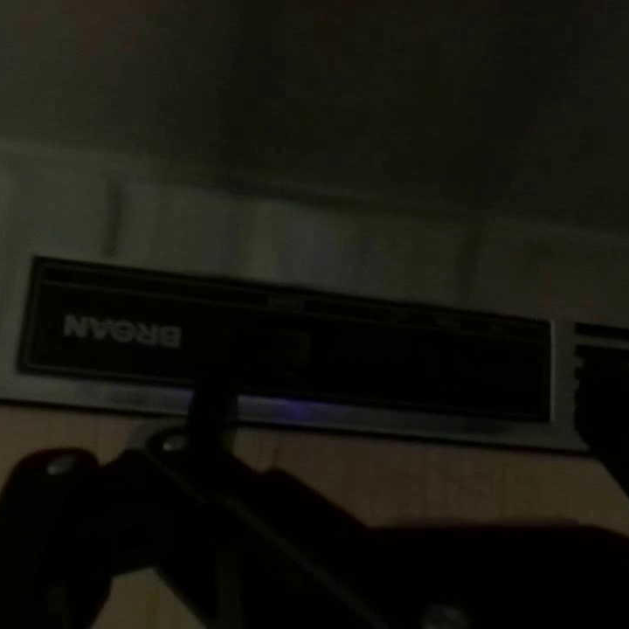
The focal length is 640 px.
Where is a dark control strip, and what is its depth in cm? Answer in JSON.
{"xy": [487, 366], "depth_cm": 18.1}
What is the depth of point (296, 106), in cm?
15.0
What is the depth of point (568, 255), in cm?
18.9
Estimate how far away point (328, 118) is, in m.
0.153
